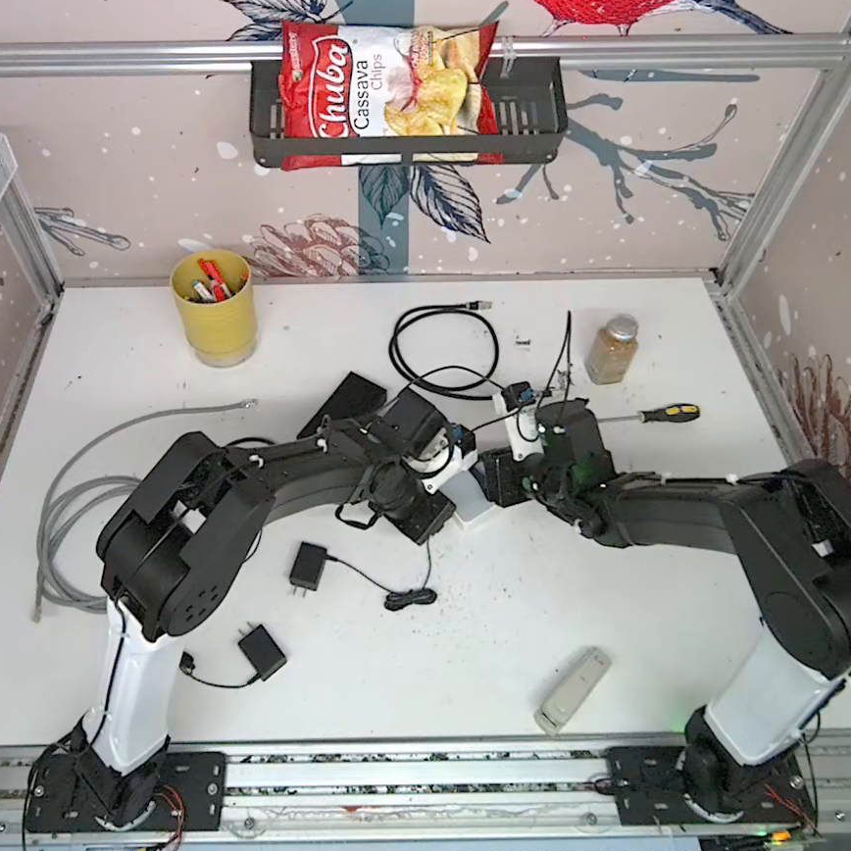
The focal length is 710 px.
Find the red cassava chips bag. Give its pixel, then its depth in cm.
(337, 81), 89.1 cm
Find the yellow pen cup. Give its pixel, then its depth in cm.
(217, 291), 106.4 cm
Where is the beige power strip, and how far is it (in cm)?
(574, 690), 78.0 cm
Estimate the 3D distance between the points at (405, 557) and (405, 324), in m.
0.394
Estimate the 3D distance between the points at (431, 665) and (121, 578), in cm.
44.3
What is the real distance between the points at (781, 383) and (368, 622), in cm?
77.1
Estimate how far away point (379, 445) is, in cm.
73.5
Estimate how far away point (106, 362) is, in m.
1.127
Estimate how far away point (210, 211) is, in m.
1.177
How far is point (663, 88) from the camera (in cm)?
101.8
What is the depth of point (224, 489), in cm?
56.4
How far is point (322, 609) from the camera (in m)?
0.881
